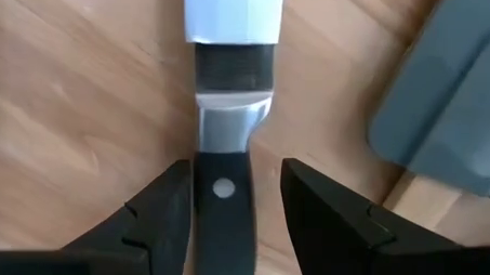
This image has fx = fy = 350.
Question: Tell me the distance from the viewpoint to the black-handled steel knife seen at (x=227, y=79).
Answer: 90 millimetres.

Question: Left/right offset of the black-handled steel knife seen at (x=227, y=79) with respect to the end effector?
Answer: Left by 6 millimetres.

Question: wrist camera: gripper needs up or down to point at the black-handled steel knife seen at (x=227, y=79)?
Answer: Up.

